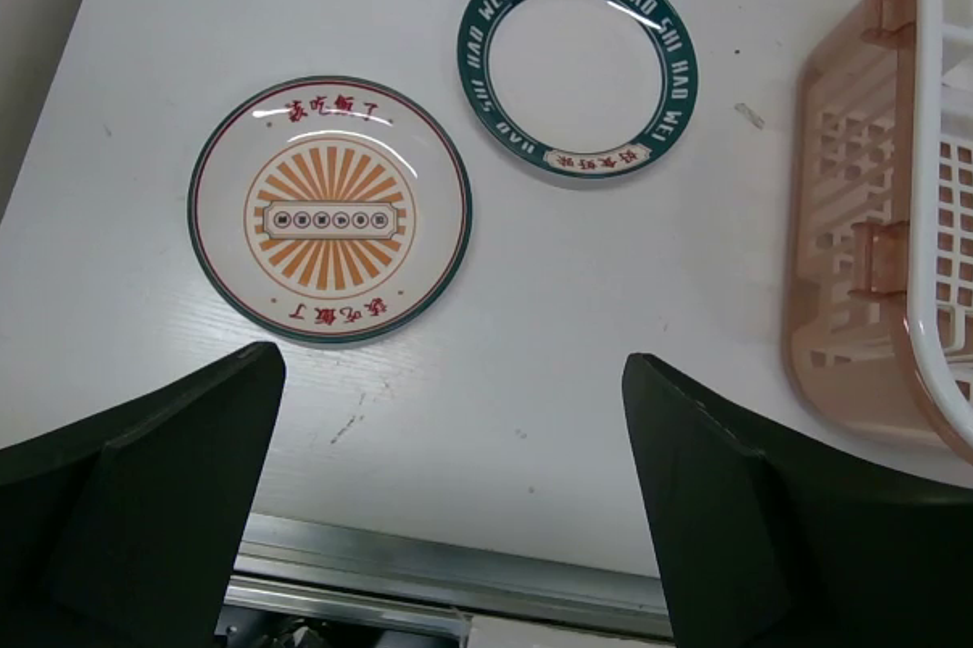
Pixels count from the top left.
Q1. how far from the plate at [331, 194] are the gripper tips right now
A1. 13.7 in

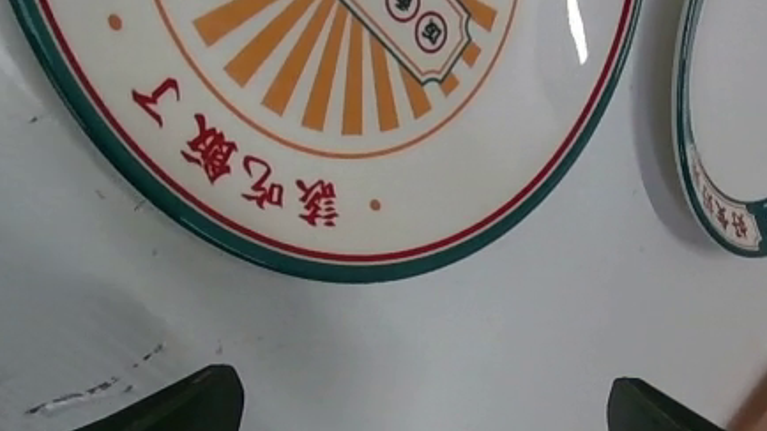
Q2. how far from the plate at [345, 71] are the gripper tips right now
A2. 4.2 in

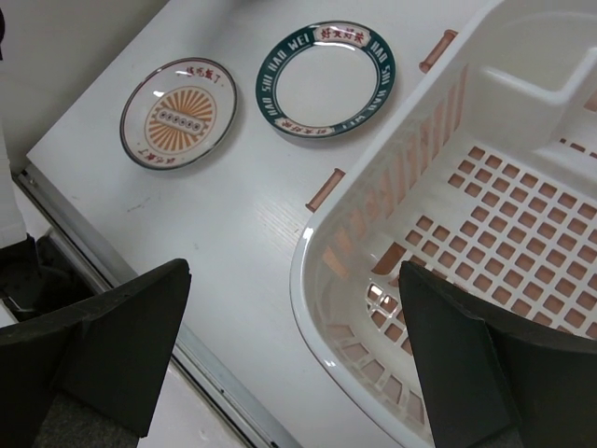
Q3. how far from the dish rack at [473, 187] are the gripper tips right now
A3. 13.9 in

